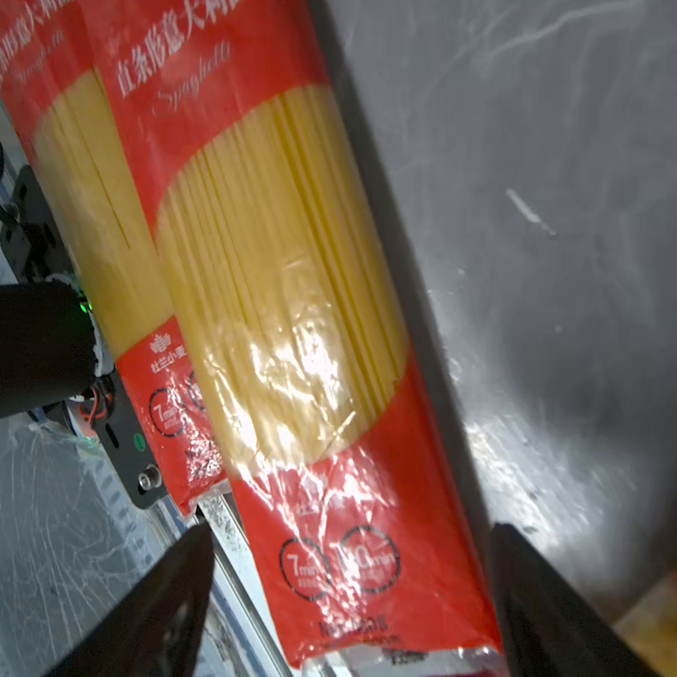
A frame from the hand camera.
Question: sideways and vertical correction to aim the gripper at the long red spaghetti pack seen at x=215, y=80, in centimetres?
Answer: 4.1 left and 10.0 up

Question: What advance is still needed to bring the fingertips level with the long red spaghetti pack seen at x=215, y=80, in centimetres? Just the number.
Answer: 7.9

